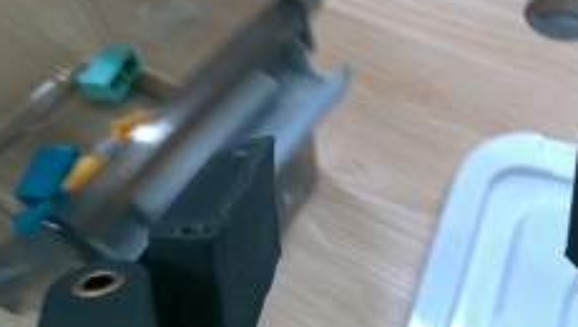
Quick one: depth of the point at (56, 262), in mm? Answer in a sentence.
From where the picture was taken, the point at (56, 262) is about 152 millimetres away.
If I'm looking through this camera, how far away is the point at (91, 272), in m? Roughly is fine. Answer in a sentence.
Relative to the camera, the point at (91, 272) sits at a depth of 0.07 metres.
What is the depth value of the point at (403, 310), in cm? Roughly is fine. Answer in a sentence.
From where the picture was taken, the point at (403, 310) is about 24 centimetres away.
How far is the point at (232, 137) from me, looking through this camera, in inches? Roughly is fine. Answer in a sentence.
The distance from the camera to the point at (232, 137) is 7 inches.
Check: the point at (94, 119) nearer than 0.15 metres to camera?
Nope
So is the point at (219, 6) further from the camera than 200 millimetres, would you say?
Yep
